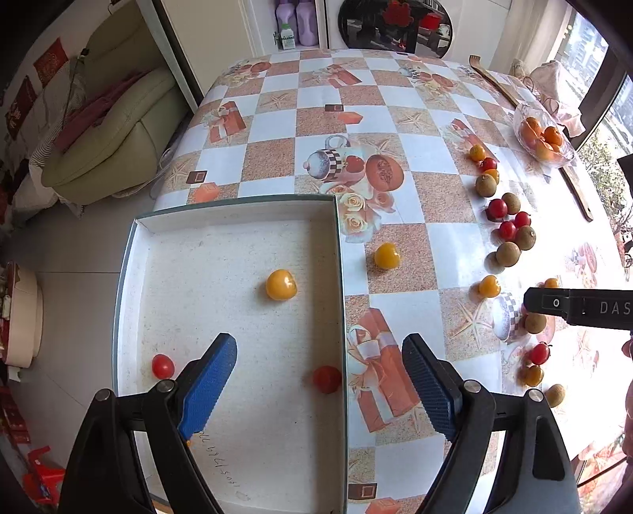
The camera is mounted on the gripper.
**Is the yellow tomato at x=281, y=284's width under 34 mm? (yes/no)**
Yes.

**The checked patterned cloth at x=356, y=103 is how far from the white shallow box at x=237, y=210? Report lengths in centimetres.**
About 23.6 cm.

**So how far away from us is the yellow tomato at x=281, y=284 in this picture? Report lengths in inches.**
About 7.2 in.

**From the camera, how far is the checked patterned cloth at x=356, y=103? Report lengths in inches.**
About 11.3 in.

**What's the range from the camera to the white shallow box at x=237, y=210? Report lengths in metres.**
About 0.209 m.

